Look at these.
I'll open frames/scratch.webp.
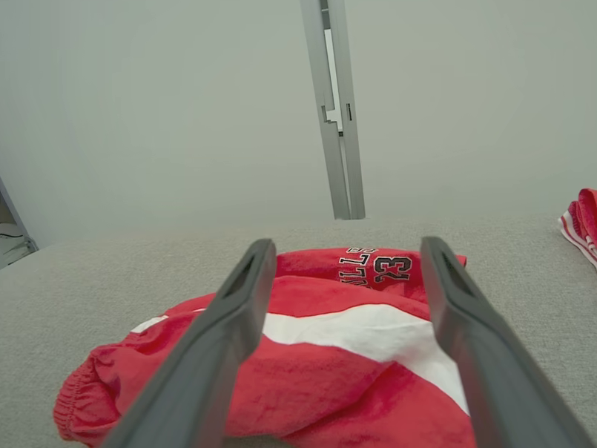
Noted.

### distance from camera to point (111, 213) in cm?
That's 108.3 cm.

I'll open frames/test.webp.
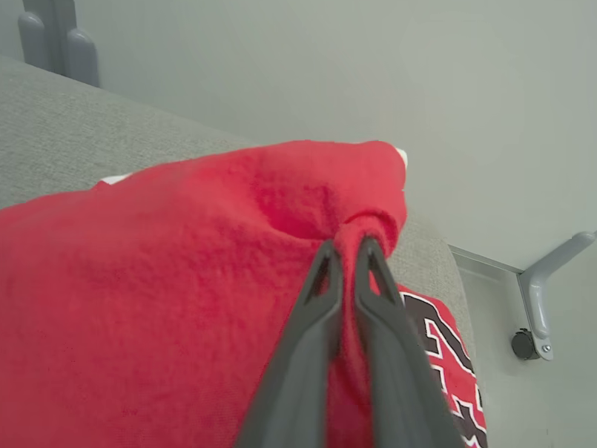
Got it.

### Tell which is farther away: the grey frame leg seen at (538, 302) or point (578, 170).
The grey frame leg seen at (538, 302) is farther.

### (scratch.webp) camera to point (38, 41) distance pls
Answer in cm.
90.7 cm.

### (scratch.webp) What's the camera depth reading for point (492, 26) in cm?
I'd estimate 62.4 cm.

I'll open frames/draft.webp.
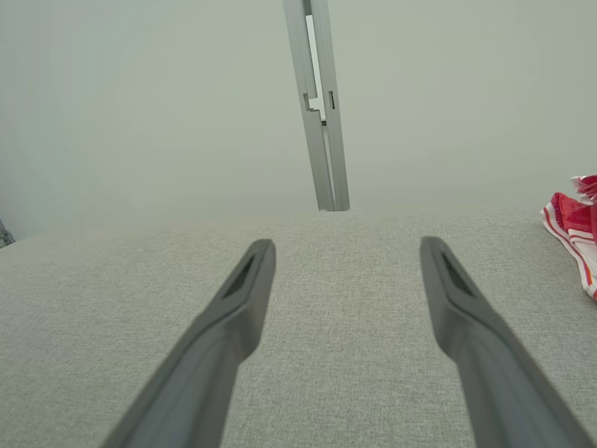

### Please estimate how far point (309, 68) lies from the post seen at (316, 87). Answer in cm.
3.9 cm

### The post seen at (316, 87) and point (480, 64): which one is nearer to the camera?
Should be point (480, 64).

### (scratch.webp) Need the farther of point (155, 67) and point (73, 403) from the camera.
Point (155, 67) is more distant.

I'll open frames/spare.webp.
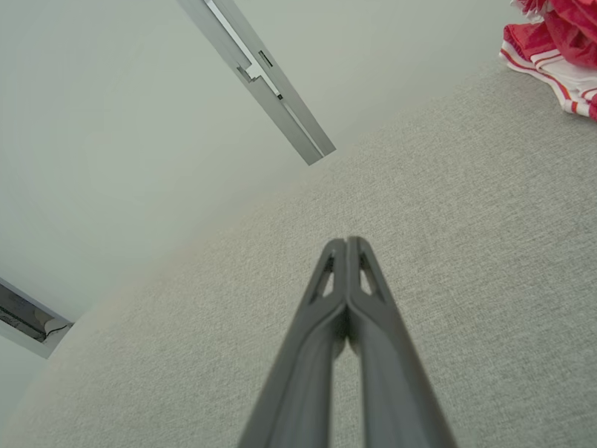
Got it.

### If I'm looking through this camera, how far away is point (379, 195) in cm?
Around 32.7 cm.

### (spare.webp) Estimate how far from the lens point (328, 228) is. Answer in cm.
It's 34.2 cm away.

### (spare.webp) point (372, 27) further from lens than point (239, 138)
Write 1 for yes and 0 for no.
0

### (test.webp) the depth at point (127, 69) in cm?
Point (127, 69) sits about 59.4 cm away.

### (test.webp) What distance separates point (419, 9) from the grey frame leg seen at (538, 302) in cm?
63.3 cm or so.

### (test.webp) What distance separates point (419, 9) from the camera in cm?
Approximately 44.7 cm.

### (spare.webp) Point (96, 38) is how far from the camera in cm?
Close to 72.8 cm.

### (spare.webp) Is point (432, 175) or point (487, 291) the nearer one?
That's point (487, 291).

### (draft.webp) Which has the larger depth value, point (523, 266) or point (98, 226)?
point (98, 226)

